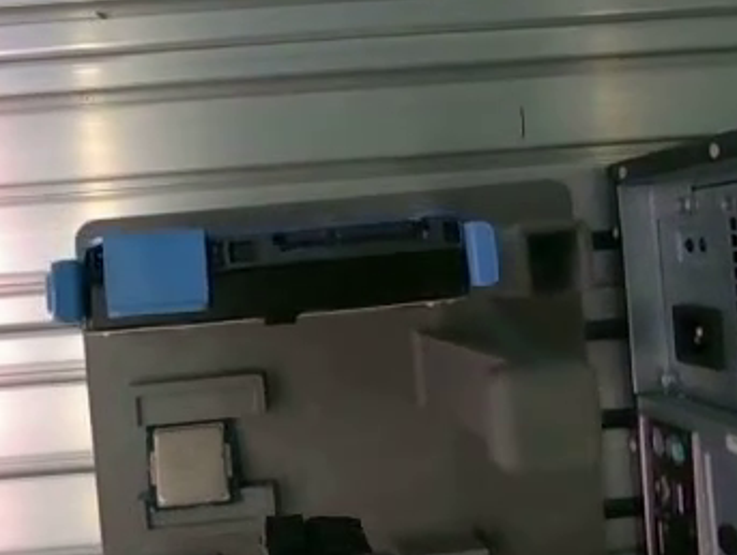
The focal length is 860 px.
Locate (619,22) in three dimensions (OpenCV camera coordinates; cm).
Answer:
(11.3, -11.6, 39.8)

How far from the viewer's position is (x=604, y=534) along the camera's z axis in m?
0.395

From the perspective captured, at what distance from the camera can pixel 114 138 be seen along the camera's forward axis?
14.31 inches

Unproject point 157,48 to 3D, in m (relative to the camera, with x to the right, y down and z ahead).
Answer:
(-0.094, -0.102, 0.367)

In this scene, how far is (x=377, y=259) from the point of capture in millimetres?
225

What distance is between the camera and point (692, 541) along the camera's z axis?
35.3cm

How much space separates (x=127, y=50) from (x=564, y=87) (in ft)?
0.645

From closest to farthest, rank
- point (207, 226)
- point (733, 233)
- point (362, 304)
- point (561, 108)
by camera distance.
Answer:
point (362, 304) < point (733, 233) < point (207, 226) < point (561, 108)

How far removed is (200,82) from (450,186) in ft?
0.394

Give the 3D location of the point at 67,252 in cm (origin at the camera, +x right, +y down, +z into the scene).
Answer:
(-13.2, -1.1, 36.1)

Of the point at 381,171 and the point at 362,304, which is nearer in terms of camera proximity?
the point at 362,304

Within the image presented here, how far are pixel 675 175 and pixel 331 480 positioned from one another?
7.36 inches

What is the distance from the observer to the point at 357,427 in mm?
374

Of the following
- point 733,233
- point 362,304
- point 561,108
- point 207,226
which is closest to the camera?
point 362,304

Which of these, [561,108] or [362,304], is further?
[561,108]

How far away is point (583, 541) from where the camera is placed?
39.3 centimetres

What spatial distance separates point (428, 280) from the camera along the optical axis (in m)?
0.227

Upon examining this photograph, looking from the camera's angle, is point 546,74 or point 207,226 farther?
point 546,74

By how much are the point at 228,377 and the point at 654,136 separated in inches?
8.62

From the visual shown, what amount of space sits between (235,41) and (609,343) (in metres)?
0.214

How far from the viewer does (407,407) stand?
0.378 metres

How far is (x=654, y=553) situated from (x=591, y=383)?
179 millimetres

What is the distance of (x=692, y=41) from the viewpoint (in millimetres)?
402
